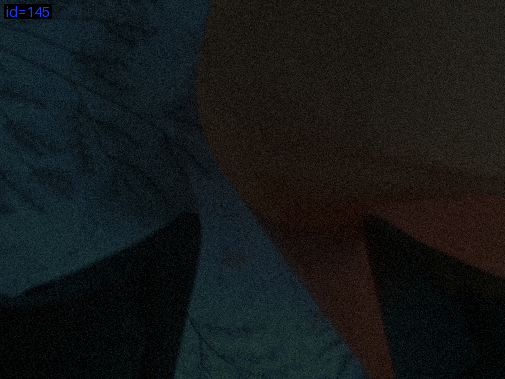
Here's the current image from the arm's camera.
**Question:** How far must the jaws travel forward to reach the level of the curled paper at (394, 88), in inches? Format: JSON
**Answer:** {"result_in": 1.8}

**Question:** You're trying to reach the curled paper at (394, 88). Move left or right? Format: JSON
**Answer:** {"result": "right"}

